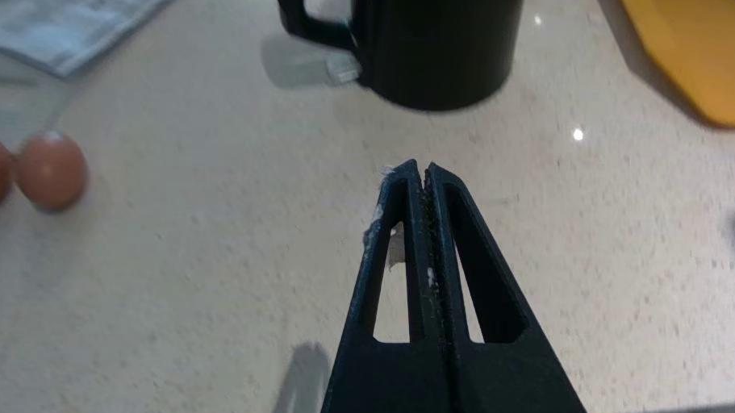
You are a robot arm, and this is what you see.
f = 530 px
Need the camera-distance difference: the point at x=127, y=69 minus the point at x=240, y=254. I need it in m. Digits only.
0.098
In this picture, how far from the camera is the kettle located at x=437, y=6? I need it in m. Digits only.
0.339
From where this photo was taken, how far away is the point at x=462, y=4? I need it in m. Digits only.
0.337
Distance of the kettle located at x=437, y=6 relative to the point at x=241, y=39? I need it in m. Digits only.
0.209
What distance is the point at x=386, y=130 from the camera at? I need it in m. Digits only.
0.412
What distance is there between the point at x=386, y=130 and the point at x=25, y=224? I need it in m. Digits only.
0.277
